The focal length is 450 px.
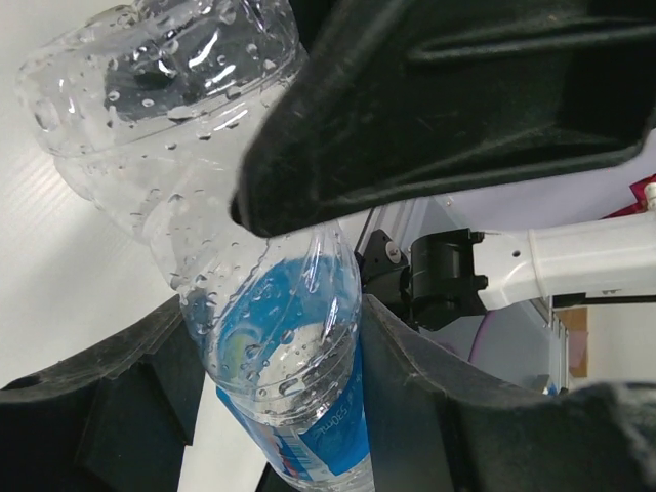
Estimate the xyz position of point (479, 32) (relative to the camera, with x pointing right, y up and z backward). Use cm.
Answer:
(2.4, 3.5, -7.4)

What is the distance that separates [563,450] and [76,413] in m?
0.057

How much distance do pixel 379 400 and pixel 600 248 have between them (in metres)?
0.364

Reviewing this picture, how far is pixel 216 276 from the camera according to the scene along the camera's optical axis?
4.09 inches

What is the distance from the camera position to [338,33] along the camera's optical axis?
0.066 meters

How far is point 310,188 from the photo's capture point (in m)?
0.073

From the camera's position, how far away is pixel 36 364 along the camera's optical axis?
281 millimetres

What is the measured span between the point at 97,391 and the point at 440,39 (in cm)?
7.7

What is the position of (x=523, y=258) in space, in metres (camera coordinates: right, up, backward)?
(0.176, -0.012, -0.415)

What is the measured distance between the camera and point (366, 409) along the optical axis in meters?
0.120

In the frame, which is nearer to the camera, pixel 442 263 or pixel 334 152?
pixel 334 152

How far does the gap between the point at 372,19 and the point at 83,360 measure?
79mm

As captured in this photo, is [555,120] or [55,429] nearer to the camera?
[55,429]

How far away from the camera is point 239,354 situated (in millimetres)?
113

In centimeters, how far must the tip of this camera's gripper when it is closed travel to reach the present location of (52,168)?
27.2

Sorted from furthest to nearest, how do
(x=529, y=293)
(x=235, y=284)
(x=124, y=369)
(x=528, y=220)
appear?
(x=528, y=220) > (x=529, y=293) > (x=235, y=284) > (x=124, y=369)

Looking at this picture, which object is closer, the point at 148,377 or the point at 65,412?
the point at 65,412

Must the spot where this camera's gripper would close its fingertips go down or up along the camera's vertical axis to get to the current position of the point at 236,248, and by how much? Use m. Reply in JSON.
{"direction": "up", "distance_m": 0.018}

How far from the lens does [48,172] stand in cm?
32.0

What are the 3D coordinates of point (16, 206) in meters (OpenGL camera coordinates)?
(-0.221, 0.028, -0.298)

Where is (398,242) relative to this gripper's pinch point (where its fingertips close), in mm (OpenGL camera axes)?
(109, 23, -463)

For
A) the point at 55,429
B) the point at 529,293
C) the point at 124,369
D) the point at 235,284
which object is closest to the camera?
the point at 55,429

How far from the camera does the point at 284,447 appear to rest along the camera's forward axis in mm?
134

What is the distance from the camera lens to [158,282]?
0.358m

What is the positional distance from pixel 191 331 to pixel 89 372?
0.125 ft

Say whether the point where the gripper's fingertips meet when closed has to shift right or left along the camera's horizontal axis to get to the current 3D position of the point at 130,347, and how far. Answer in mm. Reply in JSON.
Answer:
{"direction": "left", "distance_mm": 25}
